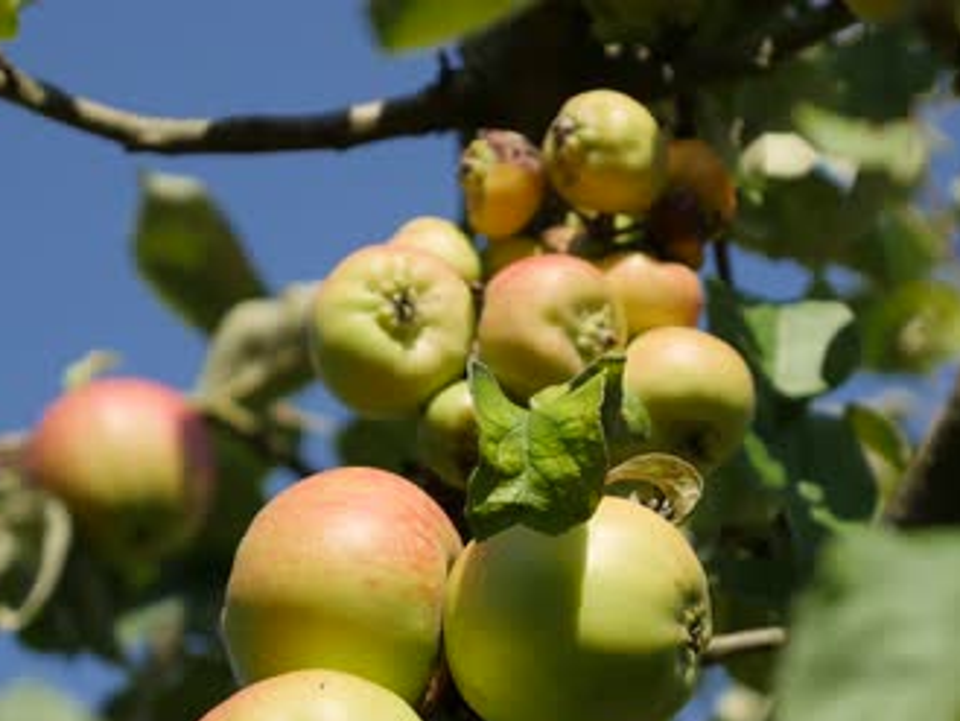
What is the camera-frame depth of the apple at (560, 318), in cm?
121.3
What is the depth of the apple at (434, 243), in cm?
127.6
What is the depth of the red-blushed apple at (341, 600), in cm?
112.2
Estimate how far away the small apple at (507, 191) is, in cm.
127.2
